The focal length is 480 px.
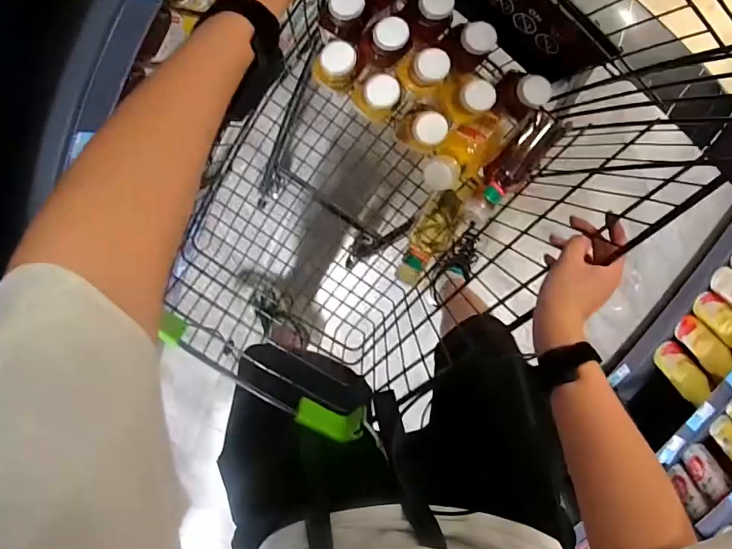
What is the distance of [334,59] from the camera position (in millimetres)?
506

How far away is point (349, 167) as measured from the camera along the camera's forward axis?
29.63 inches

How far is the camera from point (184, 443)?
1.758 metres

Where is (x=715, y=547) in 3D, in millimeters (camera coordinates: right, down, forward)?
(231, 184, 215)

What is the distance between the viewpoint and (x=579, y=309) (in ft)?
1.371

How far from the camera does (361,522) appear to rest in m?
0.494

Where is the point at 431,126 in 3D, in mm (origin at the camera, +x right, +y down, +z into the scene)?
(71, -175, 534)

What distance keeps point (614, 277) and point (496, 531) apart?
0.319 metres

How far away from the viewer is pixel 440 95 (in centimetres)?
58.9

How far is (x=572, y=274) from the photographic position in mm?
425

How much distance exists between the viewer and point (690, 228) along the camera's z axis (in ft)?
4.094

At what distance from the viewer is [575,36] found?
18.94 inches

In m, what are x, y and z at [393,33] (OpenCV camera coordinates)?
(0.019, -0.277, 0.494)
